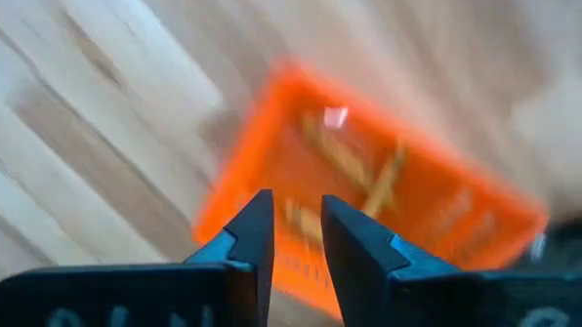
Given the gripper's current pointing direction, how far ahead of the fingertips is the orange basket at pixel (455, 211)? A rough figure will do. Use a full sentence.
The axial distance from the jaws to the orange basket at pixel (455, 211) is 0.08 metres.
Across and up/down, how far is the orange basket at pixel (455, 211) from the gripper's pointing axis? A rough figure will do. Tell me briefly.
It's 0.11 metres to the right and 0.05 metres down.
